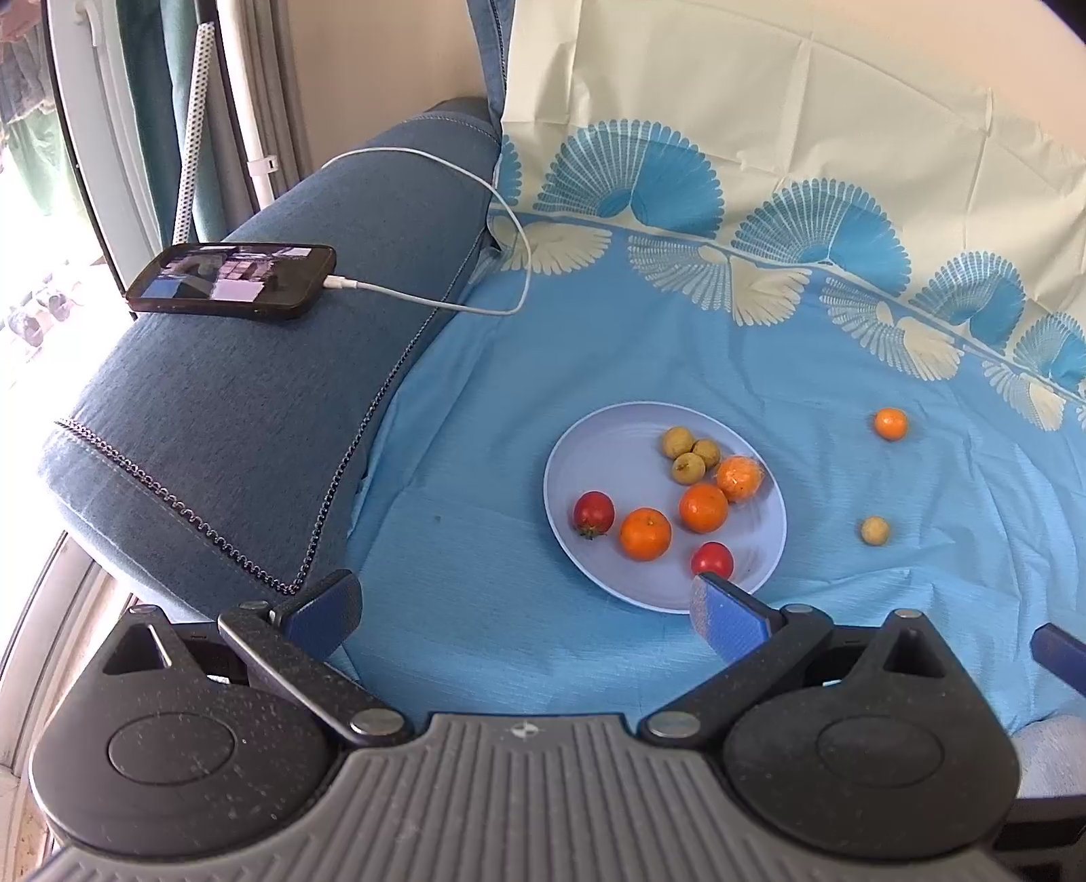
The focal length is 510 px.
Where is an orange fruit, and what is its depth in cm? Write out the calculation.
Location: (646, 531)
Edges: (623, 549), (667, 519)
Size in pixels = √((667 − 623)² + (549 − 519)²) = 53 px
Actual size ≈ 3.7 cm
Distance = focal length × actual size ÷ size in pixels = 510 × 3.7 ÷ 53 = 35.6 cm
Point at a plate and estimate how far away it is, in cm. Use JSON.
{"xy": [609, 451], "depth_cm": 40.7}
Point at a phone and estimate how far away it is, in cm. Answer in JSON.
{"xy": [243, 280], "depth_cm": 28.4}
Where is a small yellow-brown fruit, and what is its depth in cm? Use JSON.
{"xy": [687, 469], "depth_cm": 38.4}
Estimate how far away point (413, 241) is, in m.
0.417
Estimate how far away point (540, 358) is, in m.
0.485
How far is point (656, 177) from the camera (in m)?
0.578
